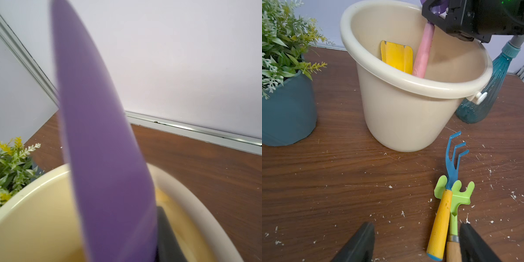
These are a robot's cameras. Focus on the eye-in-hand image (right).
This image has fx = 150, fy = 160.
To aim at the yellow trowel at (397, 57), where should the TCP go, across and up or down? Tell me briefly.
3.3 cm left and 9.5 cm up, roughly.
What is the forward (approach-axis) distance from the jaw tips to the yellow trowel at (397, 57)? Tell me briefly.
Looks like 27.1 cm.
